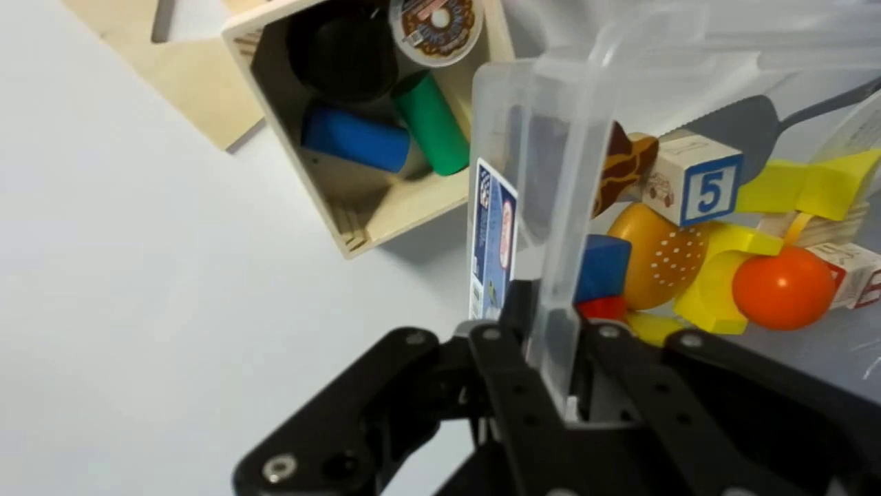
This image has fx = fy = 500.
the green cylinder at (423, 107) tip-to-tip length:
66 mm
width (the green cylinder at (423, 107)):
28 mm
